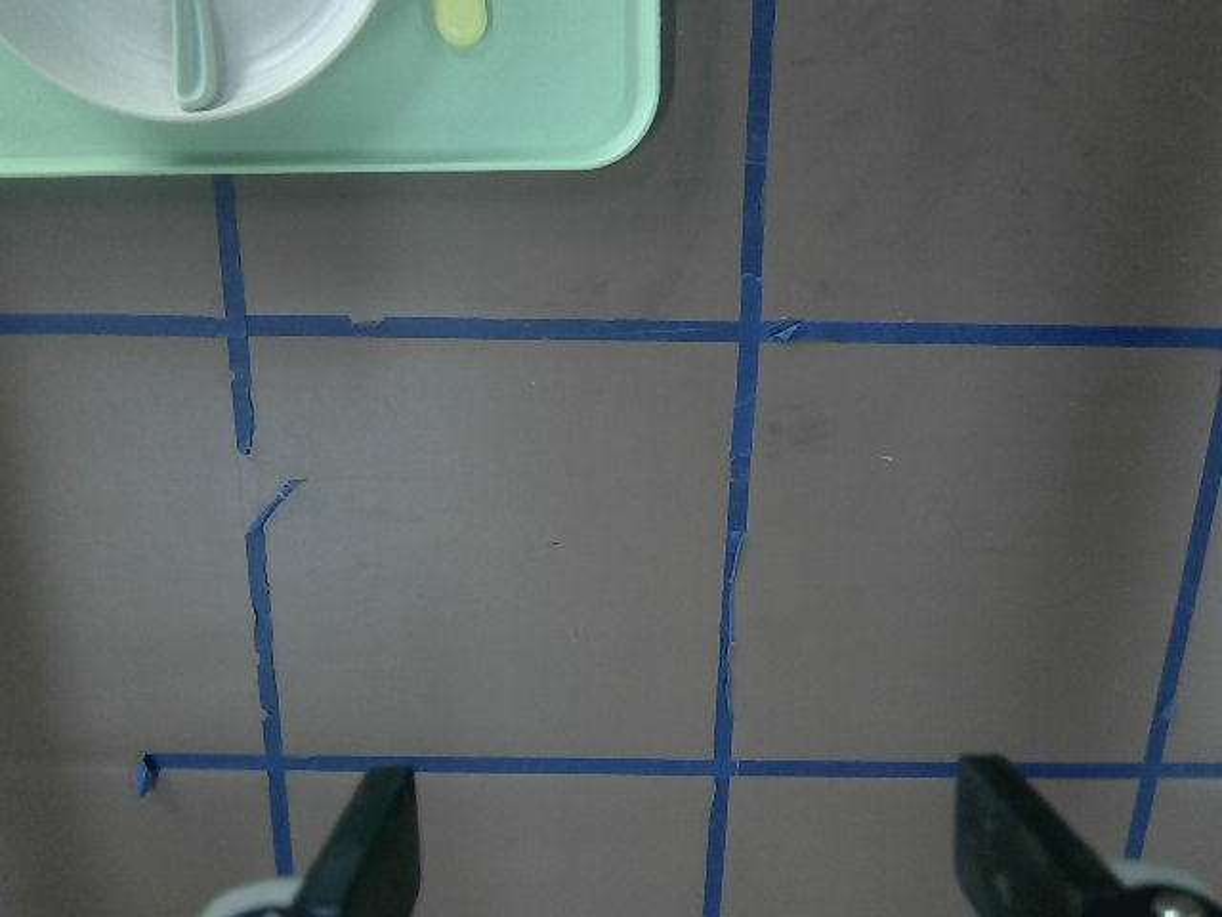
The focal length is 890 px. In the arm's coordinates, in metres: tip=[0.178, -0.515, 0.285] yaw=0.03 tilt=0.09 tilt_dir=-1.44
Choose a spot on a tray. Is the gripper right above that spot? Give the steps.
Tray: pixel (558, 86)
Going straight down, the gripper lands at: (638, 470)
Gap right in the image ≈ -0.033 m
Gap up in the image ≈ 0.175 m
Image right, in the arm's axes = (cos(yaw), sin(yaw)) = (cos(0.03), sin(0.03)) = (1.000, 0.030)
Image up, in the arm's axes = (-sin(yaw), cos(yaw)) = (-0.030, 1.000)
Move = gap right · image right + gap up · image up = -0.033 · (1.000, 0.030) + 0.175 · (-0.030, 1.000) = (-0.038, 0.174) m
Target = tip + move = (0.178, -0.515) + (-0.038, 0.174) = (0.140, -0.341) m
Distance to move = √((-0.038)² + 0.174²) = 0.178 m
Lined up (within 0.02 m)? 0.178 ≥ 0.02, so no
